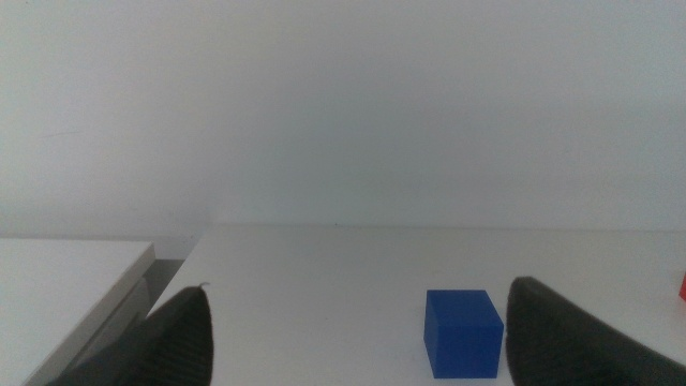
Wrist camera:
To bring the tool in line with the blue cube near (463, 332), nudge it right.
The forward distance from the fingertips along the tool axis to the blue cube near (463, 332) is 0.205 m.
